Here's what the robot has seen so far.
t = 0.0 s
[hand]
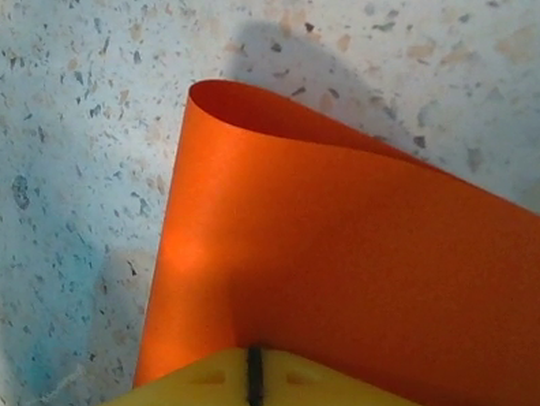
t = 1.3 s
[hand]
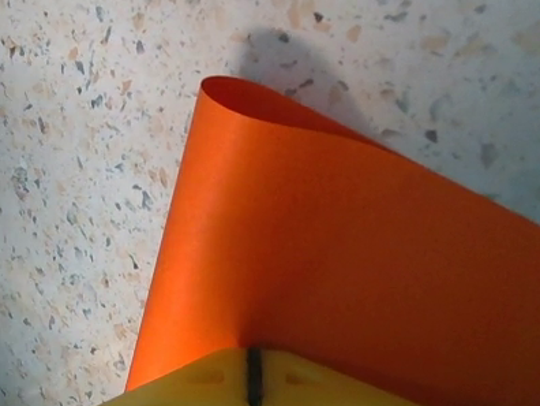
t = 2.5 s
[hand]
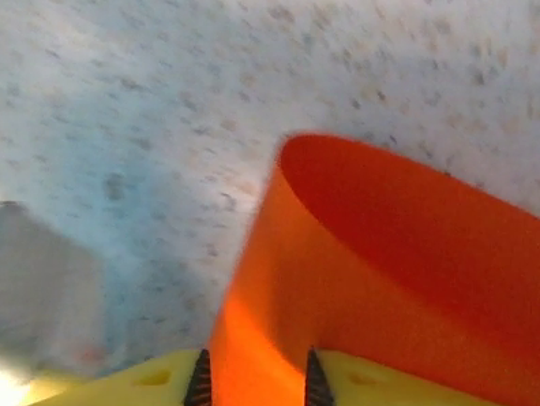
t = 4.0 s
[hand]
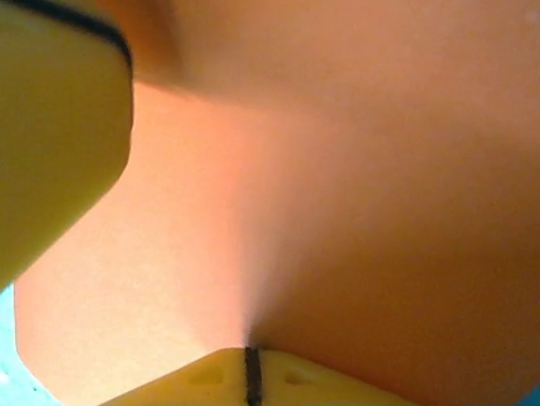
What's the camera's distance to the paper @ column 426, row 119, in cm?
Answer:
6
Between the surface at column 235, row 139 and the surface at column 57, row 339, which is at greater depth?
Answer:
surface at column 57, row 339
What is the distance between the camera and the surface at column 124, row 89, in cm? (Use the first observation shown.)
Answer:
10
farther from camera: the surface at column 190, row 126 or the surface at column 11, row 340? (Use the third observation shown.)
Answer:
surface at column 190, row 126
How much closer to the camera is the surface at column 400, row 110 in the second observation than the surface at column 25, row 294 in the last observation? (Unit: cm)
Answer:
7
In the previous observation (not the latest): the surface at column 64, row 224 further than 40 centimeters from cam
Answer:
No.
